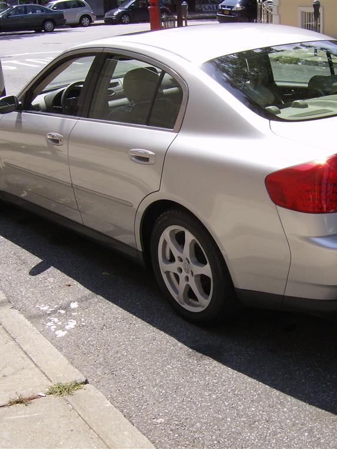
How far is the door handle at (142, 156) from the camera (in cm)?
345.8
